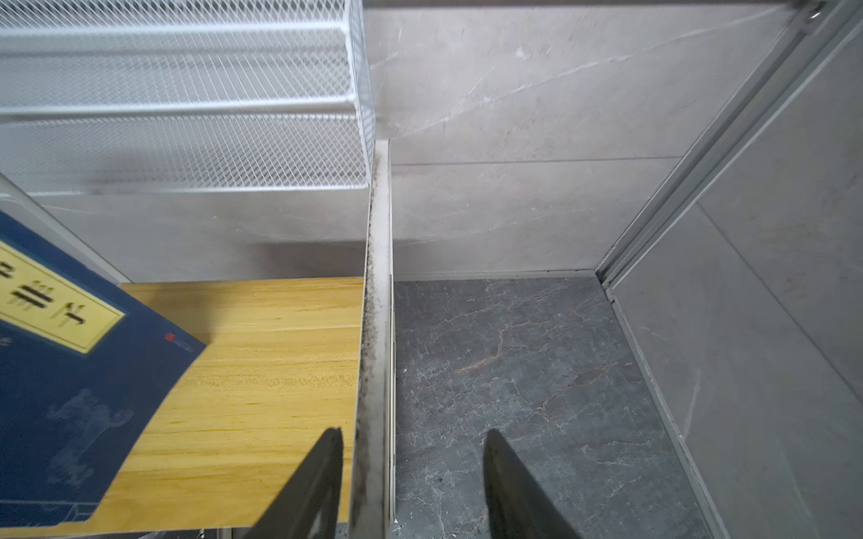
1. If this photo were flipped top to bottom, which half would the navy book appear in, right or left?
left
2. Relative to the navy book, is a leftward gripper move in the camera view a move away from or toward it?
toward
